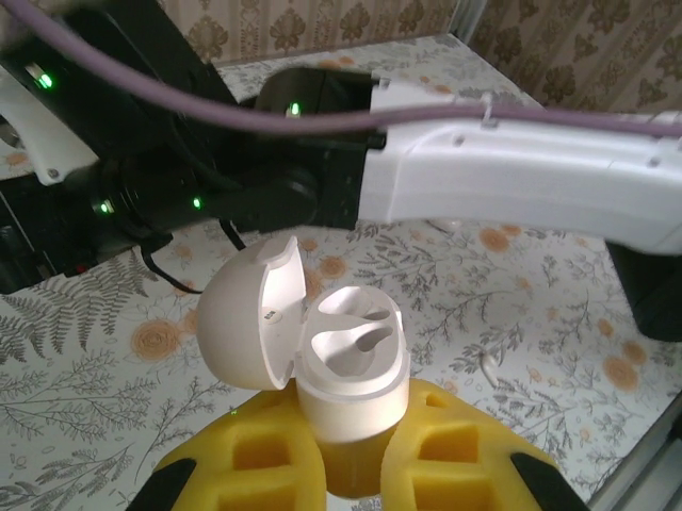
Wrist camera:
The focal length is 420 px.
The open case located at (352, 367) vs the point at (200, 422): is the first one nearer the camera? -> Yes
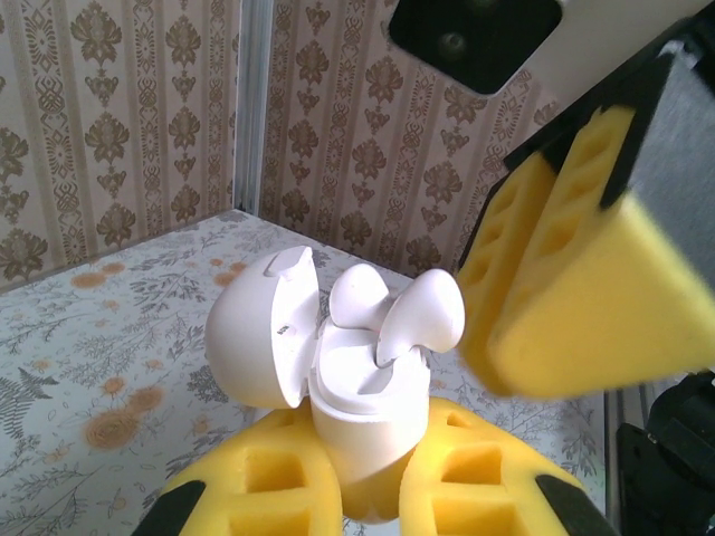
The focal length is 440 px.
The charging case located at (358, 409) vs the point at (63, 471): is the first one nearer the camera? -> Yes
